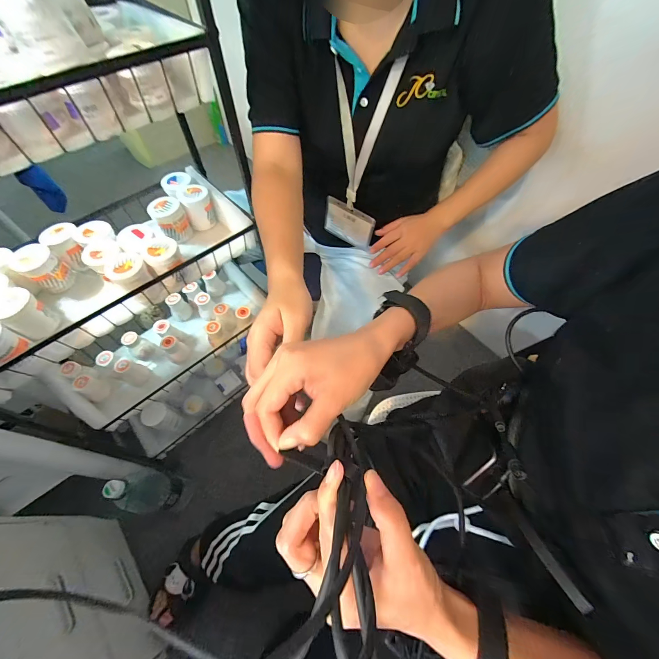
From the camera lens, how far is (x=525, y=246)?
0.302 meters

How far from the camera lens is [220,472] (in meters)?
0.965

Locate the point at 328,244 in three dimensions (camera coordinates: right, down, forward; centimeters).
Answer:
(-0.1, -19.2, 68.7)

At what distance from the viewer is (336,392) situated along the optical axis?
21.8cm

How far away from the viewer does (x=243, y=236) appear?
1.802 feet

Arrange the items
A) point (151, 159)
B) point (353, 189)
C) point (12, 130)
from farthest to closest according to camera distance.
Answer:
1. point (151, 159)
2. point (353, 189)
3. point (12, 130)

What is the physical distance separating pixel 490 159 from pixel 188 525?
1.132 m

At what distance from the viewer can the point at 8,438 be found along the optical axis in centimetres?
49.1

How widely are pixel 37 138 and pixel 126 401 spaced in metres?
0.540

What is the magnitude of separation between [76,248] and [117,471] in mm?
517

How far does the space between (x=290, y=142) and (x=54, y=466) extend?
712mm

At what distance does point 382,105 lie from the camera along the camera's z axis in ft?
1.459

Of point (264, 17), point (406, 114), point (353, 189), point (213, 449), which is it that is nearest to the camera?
point (264, 17)

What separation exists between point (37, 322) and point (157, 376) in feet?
0.915

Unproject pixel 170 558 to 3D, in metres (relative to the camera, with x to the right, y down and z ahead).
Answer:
(-0.410, 0.591, 0.788)

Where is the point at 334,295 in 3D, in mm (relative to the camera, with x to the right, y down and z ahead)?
(11, -73, 656)

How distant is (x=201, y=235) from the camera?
616 millimetres

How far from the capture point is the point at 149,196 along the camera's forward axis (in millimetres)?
602

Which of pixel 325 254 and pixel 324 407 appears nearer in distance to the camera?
pixel 324 407

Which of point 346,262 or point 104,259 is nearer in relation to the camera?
point 104,259

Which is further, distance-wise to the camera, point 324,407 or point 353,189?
point 353,189

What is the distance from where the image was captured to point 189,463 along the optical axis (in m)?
0.935

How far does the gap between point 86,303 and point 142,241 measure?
14.8 cm
